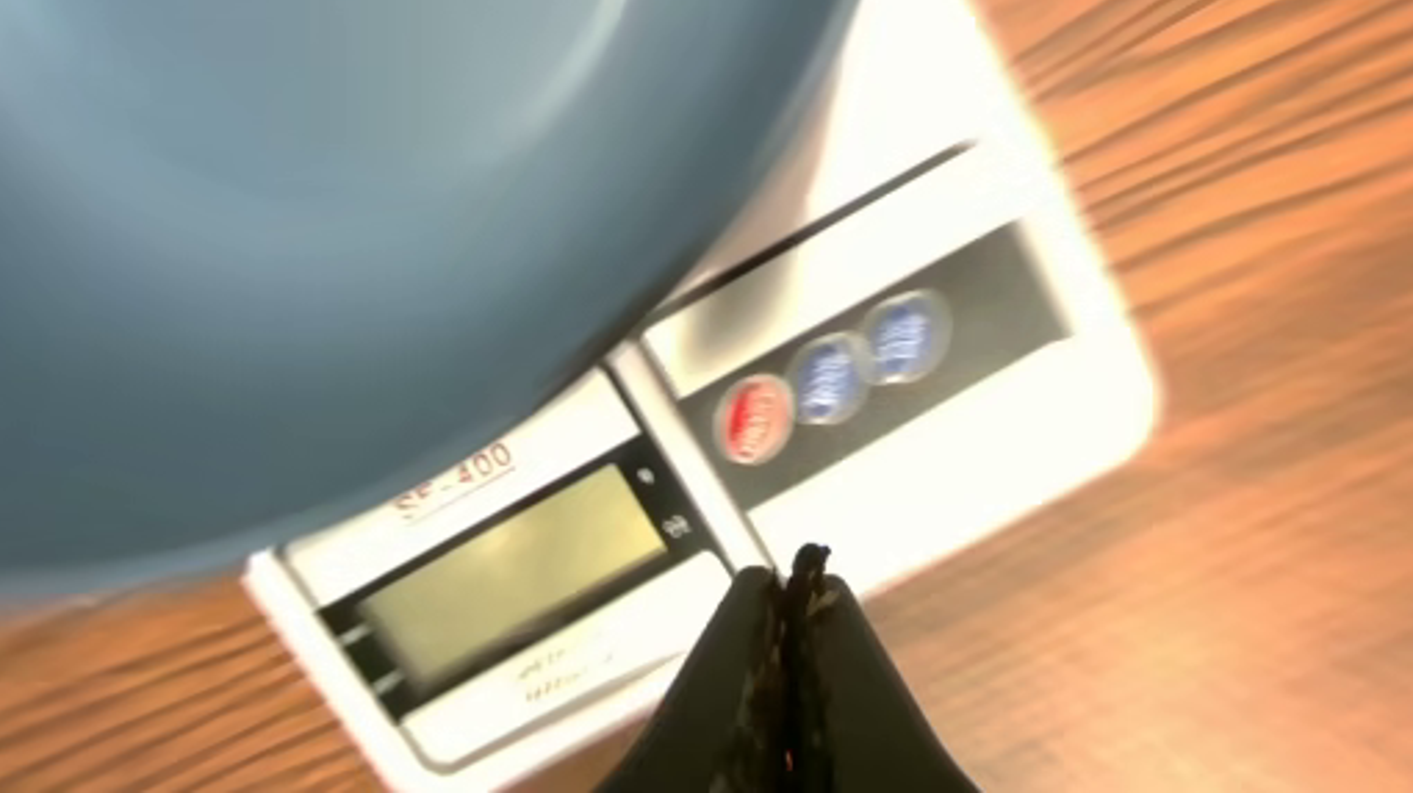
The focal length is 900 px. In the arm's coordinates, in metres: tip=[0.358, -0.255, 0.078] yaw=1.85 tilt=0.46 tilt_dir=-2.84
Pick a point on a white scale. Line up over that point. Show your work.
White scale: pixel (882, 381)
Going straight down, the gripper lands at: (799, 493)
Offset right in the picture: about 0.014 m
Offset up in the picture: about 0.020 m
Picture right, in the arm's axes = (cos(yaw), sin(yaw)) = (cos(1.85), sin(1.85)) = (-0.276, 0.961)
Picture up, in the arm's axes = (-sin(yaw), cos(yaw)) = (-0.961, -0.276)
Move = offset right * picture right + offset up * picture up = 0.014 * (-0.276, 0.961) + 0.020 * (-0.961, -0.276) = (-0.023, 0.008) m
New position = tip + move = (0.358, -0.255) + (-0.023, 0.008) = (0.335, -0.247) m
Length of the move = sqrt((-0.023)^2 + 0.008^2) = 0.024 m
Lined up before moving (within 0.02 m)? 0.024 >= 0.02, so no
